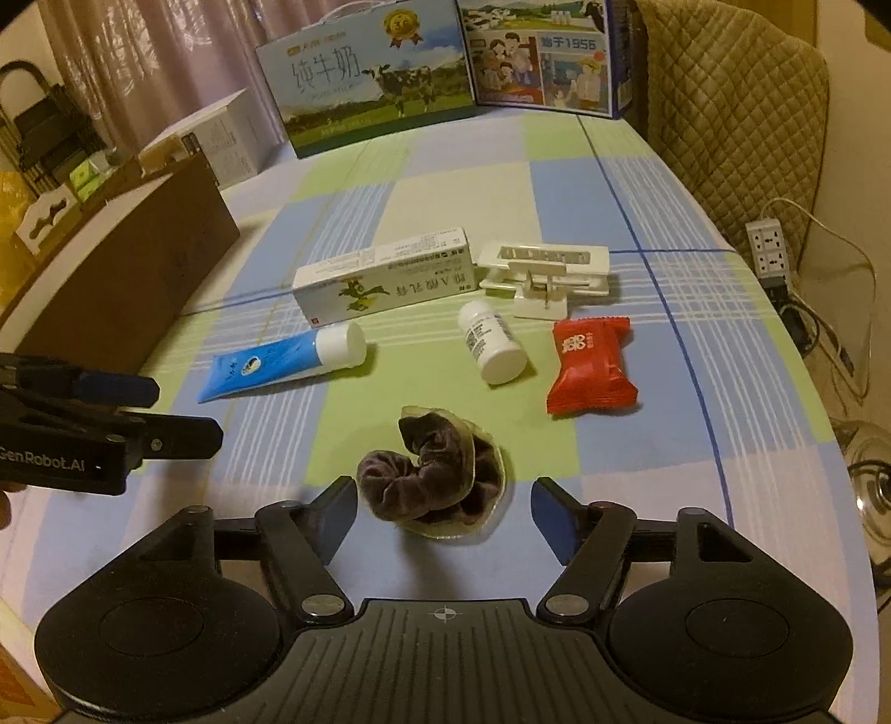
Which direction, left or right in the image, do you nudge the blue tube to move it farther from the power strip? left
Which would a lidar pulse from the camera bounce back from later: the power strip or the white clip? the power strip
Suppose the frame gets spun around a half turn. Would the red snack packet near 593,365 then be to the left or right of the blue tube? left
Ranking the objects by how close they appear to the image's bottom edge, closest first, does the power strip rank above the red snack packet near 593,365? no
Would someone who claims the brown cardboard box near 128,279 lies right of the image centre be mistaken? yes
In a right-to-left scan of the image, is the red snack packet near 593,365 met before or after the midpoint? before
